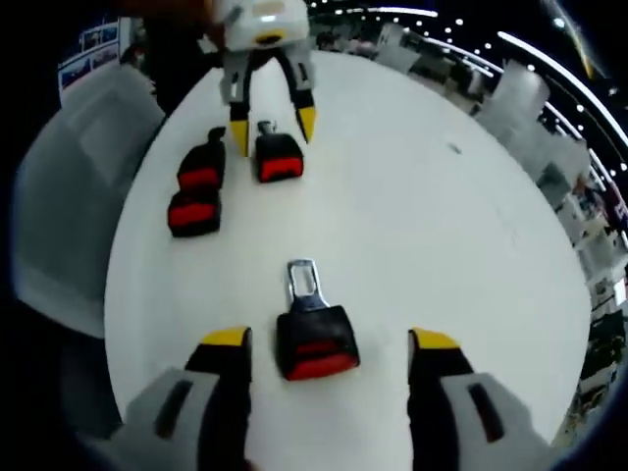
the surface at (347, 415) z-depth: 111 millimetres
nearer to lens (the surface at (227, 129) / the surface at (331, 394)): The surface at (331, 394)
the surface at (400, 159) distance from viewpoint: 289 millimetres
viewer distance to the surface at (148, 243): 158 millimetres
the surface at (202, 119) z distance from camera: 294 millimetres
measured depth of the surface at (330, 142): 280 millimetres
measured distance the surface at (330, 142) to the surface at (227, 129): 170 millimetres
